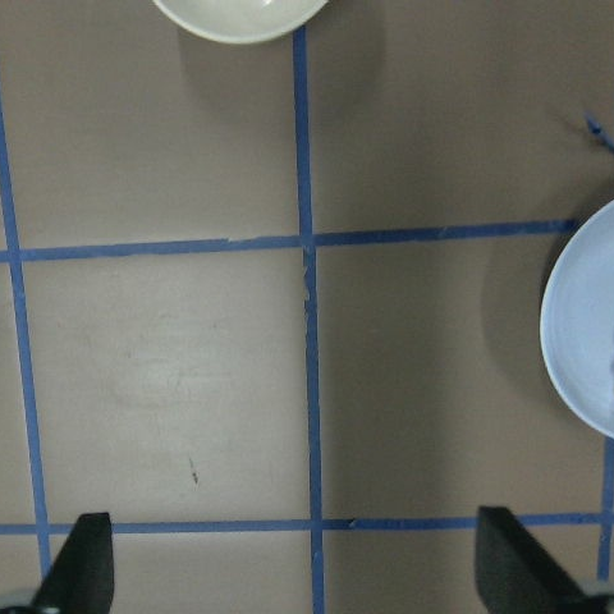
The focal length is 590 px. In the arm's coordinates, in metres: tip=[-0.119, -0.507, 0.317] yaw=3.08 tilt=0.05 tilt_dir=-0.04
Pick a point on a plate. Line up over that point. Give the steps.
Plate: pixel (600, 278)
Spot straight below the gripper: (283, 334)
Offset right in the picture ≈ 0.243 m
Offset up in the picture ≈ 0.041 m
Picture right, in the arm's axes = (cos(yaw), sin(yaw)) = (cos(3.08), sin(3.08)) = (-0.998, 0.062)
Picture up, in the arm's axes = (-sin(yaw), cos(yaw)) = (-0.062, -0.998)
Move = offset right · picture right + offset up · picture up = 0.243 · (-0.998, 0.062) + 0.041 · (-0.062, -0.998) = (-0.245, -0.026) m
Target = tip + move = (-0.119, -0.507) + (-0.245, -0.026) = (-0.364, -0.533) m
Distance to move = √((-0.245)² + (-0.026)²) = 0.246 m
Lined up before the move (within 0.02 m)? 0.246 ≥ 0.02, so no
